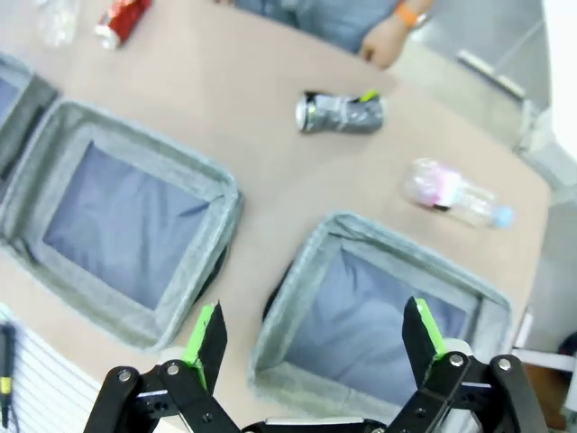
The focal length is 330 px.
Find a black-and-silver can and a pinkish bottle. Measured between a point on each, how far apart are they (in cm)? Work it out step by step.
Black-and-silver can: pixel (342, 111), depth ≈ 39.4 cm
Pinkish bottle: pixel (450, 196), depth ≈ 38.4 cm
Offset across the image ≈ 17.4 cm
Depth offset = 39.4 − 38.4 = 1.0 cm
Straight-line distance = √(offset across the image² + depth offset²) = √(17.4² + 1.0²) = 17.4 cm
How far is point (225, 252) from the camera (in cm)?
39.9
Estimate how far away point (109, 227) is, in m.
0.393
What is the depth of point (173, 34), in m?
0.450
